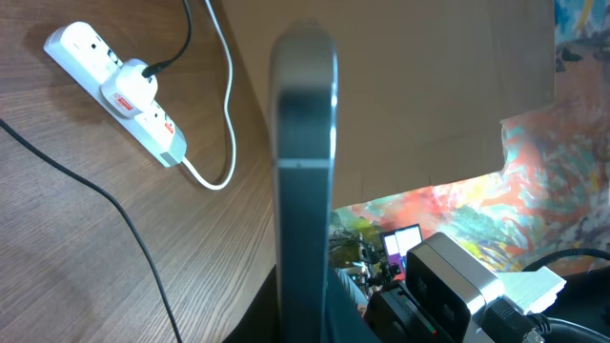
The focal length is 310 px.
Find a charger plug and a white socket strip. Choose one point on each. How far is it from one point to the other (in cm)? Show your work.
Charger plug: at (128, 89), depth: about 34.7 cm
White socket strip: at (79, 50), depth: about 33.2 cm
Offset across the image: about 5.9 cm
Depth offset = 34.7 - 33.2 = 1.5 cm
Distance = sqrt(offset across the image^2 + depth offset^2) = sqrt(5.9^2 + 1.5^2) = 6.1 cm
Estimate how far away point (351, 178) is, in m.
0.972
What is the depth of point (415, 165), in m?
0.934
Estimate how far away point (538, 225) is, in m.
2.548
